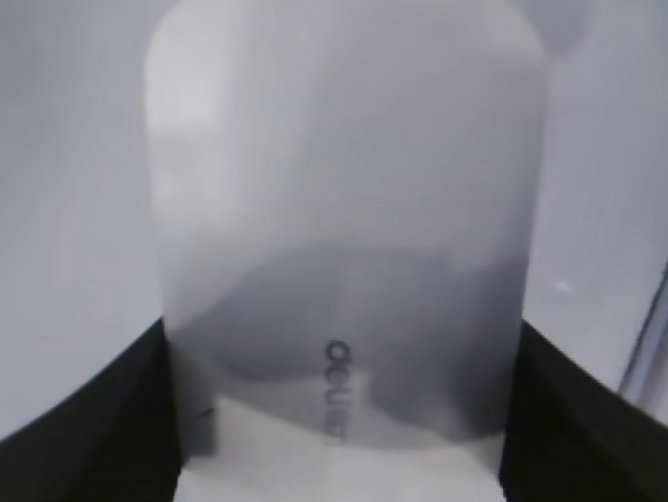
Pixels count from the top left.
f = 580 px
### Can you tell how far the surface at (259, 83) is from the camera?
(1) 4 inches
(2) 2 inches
1

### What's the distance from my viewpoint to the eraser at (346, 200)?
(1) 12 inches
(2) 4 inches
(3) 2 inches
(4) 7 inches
2

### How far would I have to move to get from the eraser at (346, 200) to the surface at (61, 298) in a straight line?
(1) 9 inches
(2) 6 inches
2

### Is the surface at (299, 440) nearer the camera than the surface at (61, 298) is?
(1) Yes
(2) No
1

